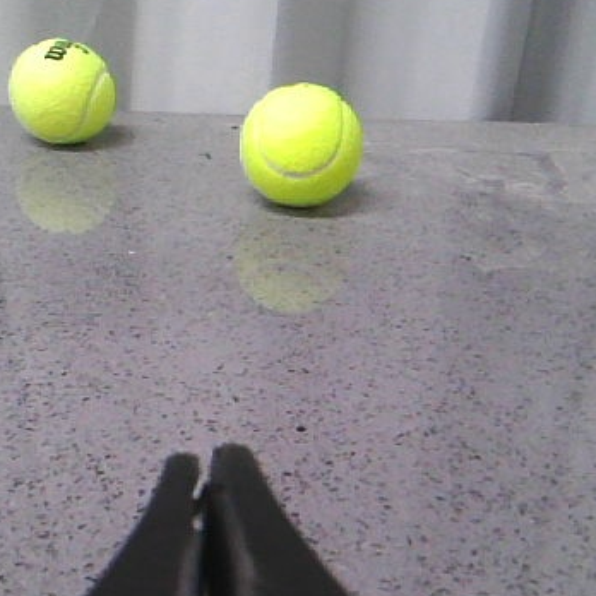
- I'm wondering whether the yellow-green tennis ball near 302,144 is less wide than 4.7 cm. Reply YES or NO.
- NO
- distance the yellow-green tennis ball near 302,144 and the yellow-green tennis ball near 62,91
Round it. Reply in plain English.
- The yellow-green tennis ball near 302,144 and the yellow-green tennis ball near 62,91 are 17 cm apart.
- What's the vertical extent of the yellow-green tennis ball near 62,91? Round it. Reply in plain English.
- In this pose, the height of the yellow-green tennis ball near 62,91 is 6 cm.
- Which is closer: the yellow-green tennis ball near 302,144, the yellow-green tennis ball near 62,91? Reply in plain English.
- In the comparison between the yellow-green tennis ball near 302,144 and the yellow-green tennis ball near 62,91, the closer to the camera is the yellow-green tennis ball near 302,144.
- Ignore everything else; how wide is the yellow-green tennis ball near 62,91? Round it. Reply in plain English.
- A grasp on the yellow-green tennis ball near 62,91 requires a jaw opening of about 7 cm.
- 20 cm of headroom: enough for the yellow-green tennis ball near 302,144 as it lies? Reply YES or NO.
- YES
